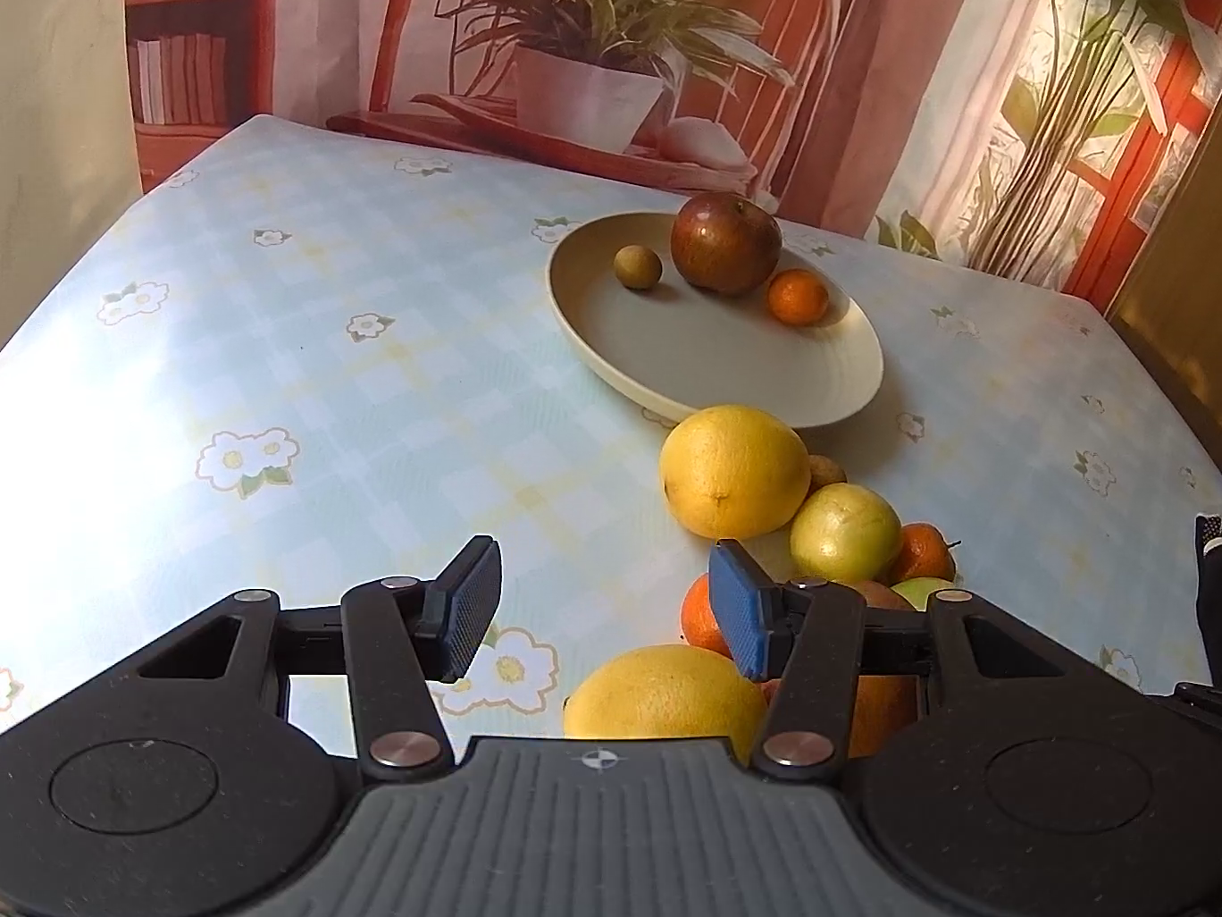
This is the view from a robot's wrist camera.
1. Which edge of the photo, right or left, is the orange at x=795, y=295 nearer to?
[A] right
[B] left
A
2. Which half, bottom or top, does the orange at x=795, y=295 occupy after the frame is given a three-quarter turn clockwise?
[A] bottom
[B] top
B
